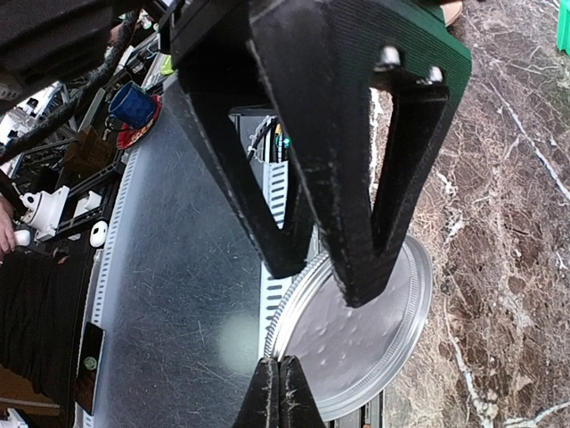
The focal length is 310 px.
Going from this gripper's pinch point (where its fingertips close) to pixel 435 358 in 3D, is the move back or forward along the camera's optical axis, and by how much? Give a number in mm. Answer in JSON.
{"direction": "forward", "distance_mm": 123}

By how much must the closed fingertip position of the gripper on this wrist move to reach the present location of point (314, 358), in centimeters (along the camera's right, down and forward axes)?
(1.4, 0.4, 1.5)

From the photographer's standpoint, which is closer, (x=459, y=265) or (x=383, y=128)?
(x=459, y=265)

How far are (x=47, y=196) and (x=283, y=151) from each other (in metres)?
0.709

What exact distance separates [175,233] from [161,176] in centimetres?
13.9

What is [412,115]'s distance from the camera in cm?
7.3

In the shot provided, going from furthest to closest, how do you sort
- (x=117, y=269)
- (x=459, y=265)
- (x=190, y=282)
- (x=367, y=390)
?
(x=117, y=269) → (x=190, y=282) → (x=459, y=265) → (x=367, y=390)

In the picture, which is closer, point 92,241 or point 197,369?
point 197,369

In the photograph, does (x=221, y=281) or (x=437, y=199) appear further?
(x=221, y=281)

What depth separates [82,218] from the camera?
24.11 inches

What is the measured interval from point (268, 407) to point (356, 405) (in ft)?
0.274

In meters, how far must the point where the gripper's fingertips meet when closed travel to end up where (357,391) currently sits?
0.059

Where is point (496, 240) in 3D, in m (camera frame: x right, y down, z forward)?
(0.200, 0.023, 0.227)

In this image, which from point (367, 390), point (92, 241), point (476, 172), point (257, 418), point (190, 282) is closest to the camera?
point (257, 418)

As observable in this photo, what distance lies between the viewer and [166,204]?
477 millimetres

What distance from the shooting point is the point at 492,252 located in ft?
0.740

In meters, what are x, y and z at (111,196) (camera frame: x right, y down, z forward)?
(-0.359, -0.039, 0.600)

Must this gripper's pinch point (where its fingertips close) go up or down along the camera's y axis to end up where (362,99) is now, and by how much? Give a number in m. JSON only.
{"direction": "up", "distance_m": 0.072}

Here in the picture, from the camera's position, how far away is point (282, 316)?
0.302 feet

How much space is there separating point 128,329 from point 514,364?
0.487 m

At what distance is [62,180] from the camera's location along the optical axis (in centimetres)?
266.3

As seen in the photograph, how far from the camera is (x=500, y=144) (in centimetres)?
25.5

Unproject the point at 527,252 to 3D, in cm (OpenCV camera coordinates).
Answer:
(22.4, 3.4, 20.7)

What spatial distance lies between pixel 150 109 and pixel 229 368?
56.4cm

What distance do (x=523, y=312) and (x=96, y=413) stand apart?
23.70 inches

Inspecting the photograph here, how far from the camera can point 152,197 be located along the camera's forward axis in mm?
507

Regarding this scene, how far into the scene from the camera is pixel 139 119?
0.614 m
